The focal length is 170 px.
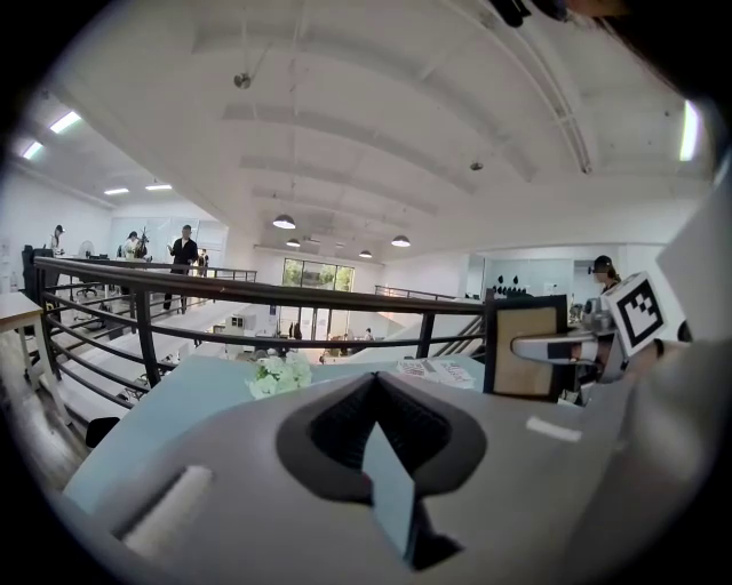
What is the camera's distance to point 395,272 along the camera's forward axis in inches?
259.18

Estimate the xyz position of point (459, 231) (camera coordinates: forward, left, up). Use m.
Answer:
(4.278, -2.491, 1.565)

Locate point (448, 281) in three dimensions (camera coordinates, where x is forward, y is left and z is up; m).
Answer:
(4.800, -2.376, 0.197)

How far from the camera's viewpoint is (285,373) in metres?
0.364

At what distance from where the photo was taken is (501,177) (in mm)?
2729

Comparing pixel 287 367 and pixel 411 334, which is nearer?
pixel 287 367

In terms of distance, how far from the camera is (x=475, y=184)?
3.330m

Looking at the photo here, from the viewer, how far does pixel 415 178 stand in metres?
3.618

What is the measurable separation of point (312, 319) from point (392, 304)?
21.143 feet

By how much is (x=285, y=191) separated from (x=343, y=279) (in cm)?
375.0

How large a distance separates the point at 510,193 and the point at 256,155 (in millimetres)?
5681

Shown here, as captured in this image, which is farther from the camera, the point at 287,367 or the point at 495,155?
the point at 495,155

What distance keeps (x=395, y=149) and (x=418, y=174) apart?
925 mm

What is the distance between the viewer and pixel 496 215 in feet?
10.686

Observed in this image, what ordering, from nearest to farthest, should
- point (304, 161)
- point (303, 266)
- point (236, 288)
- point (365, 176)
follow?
point (236, 288), point (304, 161), point (365, 176), point (303, 266)

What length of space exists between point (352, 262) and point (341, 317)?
2259 mm

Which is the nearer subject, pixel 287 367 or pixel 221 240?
pixel 287 367

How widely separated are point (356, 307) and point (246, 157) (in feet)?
14.755

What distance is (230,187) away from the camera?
3.208 metres

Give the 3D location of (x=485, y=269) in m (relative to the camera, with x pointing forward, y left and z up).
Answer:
(4.893, -3.761, 0.618)

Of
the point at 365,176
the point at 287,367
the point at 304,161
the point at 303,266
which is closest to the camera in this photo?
the point at 287,367

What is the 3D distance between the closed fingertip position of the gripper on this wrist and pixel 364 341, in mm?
709

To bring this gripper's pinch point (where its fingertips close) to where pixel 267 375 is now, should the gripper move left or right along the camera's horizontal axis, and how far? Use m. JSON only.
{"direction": "left", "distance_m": 0.245}

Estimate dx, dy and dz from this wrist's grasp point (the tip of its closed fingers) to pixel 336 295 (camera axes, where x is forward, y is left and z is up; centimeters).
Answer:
(58.5, 13.6, 2.5)

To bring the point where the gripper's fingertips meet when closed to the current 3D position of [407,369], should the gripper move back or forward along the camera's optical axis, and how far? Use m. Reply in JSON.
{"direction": "forward", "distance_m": 0.445}

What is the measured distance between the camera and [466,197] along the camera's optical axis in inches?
154.47

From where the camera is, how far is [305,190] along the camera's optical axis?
165.61 inches
